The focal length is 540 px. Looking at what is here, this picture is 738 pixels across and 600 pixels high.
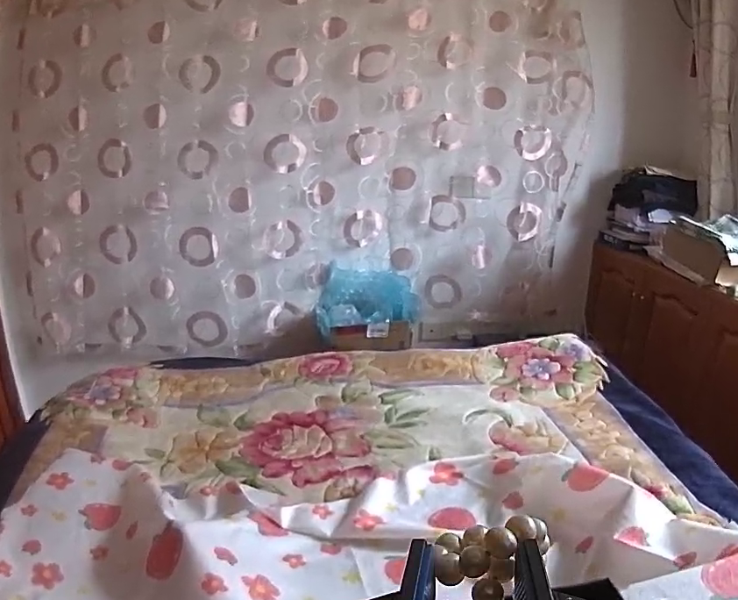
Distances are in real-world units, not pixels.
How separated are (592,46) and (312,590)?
216.8 centimetres

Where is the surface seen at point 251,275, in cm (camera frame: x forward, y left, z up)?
(201.6, 44.3, 10.5)

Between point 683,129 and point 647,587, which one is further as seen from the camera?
point 683,129

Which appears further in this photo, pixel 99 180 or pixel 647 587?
pixel 99 180

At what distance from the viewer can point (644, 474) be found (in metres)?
0.92

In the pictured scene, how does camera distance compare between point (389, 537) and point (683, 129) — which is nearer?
point (389, 537)

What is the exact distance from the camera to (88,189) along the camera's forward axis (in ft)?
5.92

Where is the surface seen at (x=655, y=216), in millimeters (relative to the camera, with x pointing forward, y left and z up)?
(1909, -1098, 378)

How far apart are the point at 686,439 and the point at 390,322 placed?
1.14 metres

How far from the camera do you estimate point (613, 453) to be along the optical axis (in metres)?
0.99

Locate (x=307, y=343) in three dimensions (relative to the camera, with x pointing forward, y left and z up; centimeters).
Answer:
(211.8, 24.4, -16.5)

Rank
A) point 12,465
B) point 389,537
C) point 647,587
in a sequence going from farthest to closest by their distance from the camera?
point 12,465
point 389,537
point 647,587

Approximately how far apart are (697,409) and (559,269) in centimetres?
85.2

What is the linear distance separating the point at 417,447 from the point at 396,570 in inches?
14.50

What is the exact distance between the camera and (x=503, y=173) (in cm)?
202.7

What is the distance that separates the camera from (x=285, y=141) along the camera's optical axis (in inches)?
74.92

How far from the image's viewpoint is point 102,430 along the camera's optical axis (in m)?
1.04

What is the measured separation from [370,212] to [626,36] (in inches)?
52.10

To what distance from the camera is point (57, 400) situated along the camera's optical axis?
1.16m

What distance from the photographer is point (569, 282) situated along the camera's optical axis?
2204mm

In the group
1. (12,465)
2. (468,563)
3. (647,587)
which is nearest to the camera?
(468,563)

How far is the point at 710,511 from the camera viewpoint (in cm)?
78.8

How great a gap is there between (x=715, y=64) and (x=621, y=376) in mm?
1372
